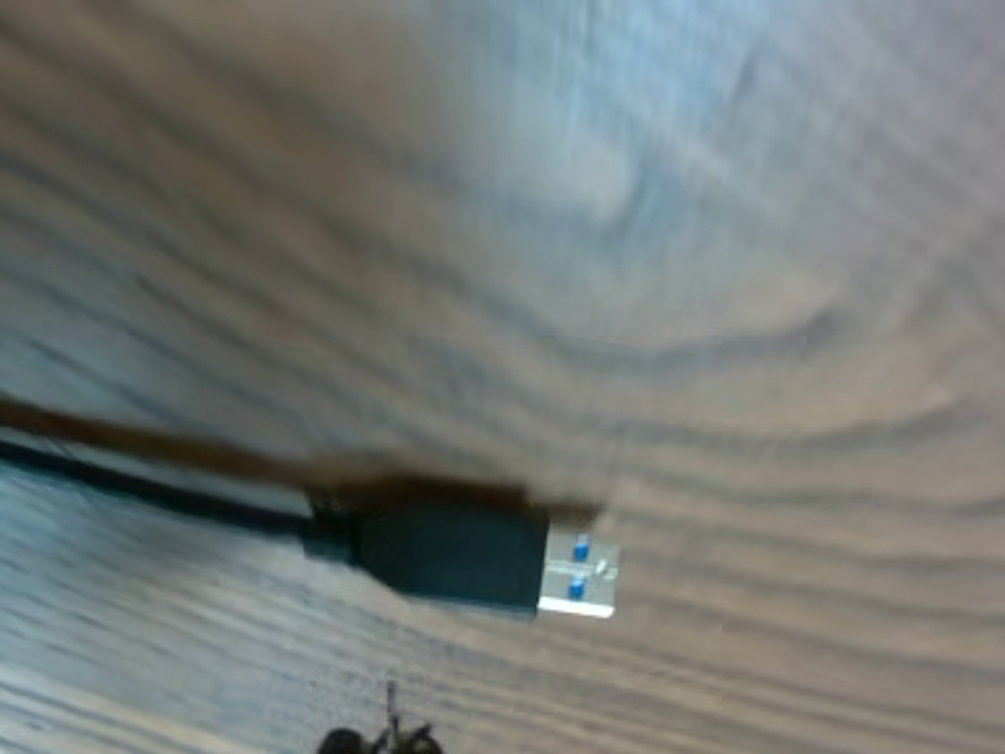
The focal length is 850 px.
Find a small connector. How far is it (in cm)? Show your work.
Pixel: (454, 551)
Opposite edges: (310, 538), (617, 571)
Size in the image = sqrt((617 - 310)**2 + (571 - 538)**2) = 309 px
True size ~ 5.3 cm
Depth = focal length * true size / size in the image = 850 * 5.3 / 309 = 14.6 cm
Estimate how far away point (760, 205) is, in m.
0.115
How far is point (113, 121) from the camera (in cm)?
10.3
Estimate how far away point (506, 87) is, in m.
0.104
